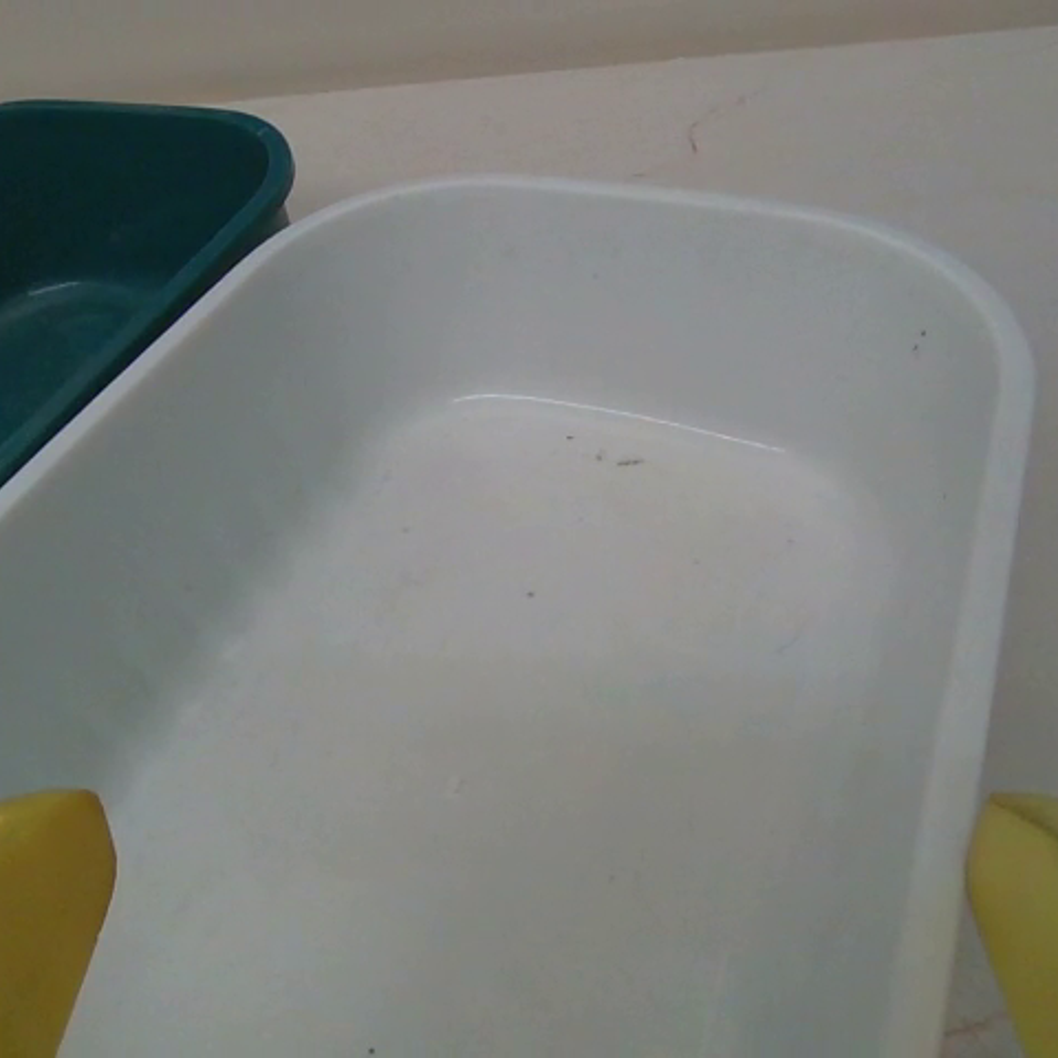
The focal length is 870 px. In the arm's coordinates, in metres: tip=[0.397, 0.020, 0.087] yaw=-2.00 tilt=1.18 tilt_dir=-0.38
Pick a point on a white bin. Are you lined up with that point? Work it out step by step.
White bin: at (1006, 441)
Where the gripper would land if lowered straight down: (586, 994)
Offset right in the image ~ 0.072 m
Offset up in the image ~ 0.063 m
Image right, in the arm's axes = (cos(yaw), sin(yaw)) = (cos(-2.00), sin(-2.00)) = (-0.416, -0.909)
Image up, in the arm's axes = (-sin(yaw), cos(yaw)) = (0.909, -0.416)
Move = offset right * image right + offset up * image up = 0.072 * (-0.416, -0.909) + 0.063 * (0.909, -0.416) = (0.027, -0.092) m
New position = tip + move = (0.397, 0.020) + (0.027, -0.092) = (0.424, -0.072) m
Distance to move = sqrt(0.027**2 + (-0.092)**2) = 0.096 m
Lined up (within 0.02 m)? 0.096 >= 0.02, so no
